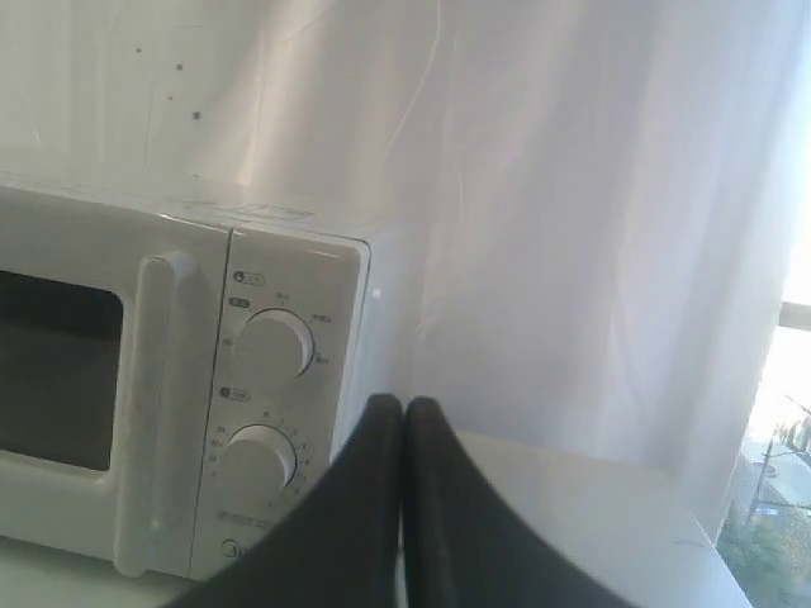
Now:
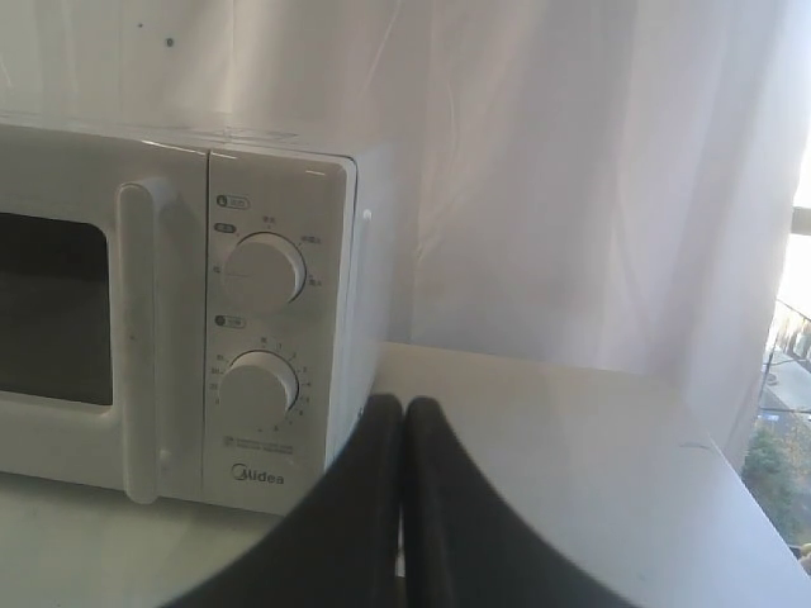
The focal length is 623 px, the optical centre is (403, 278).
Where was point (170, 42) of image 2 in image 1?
[197, 115]
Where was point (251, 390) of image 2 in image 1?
[250, 465]
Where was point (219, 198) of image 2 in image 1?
[237, 274]
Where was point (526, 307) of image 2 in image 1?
[524, 390]
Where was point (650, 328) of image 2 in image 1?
[648, 420]
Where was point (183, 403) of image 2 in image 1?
[180, 473]
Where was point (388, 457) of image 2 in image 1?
on the gripper
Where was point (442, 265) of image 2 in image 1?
[443, 343]
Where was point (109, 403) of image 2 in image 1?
[105, 469]
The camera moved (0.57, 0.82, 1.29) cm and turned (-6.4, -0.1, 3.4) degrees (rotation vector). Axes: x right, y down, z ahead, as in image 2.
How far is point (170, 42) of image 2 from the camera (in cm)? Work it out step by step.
Same point in image 1: (197, 115)
Lens distortion: small
With the camera's turn undone = (197, 115) rotated by (6.4, 0.1, -3.4) degrees = (179, 51)
Shift in x = 179 − 170 = 9 px, too small to triangulate
Estimated depth ≈ 76.4 cm
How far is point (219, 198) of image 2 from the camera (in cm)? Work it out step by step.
Same point in image 1: (237, 274)
Lens distortion: small
With the camera's turn undone = (237, 274) rotated by (6.4, 0.1, -3.4) degrees = (235, 214)
Shift in x = 235 − 219 = 16 px
Pixels from centre = 235 − 403 = -168 px
Depth = (focal length × move right − pixels from centre × move ahead) / shift = (623 × 0.57 − (-168) × 1.29) / 16 = (355.11 − (-216.72)) / 16 = 571.83 / 16 = 35.7 cm
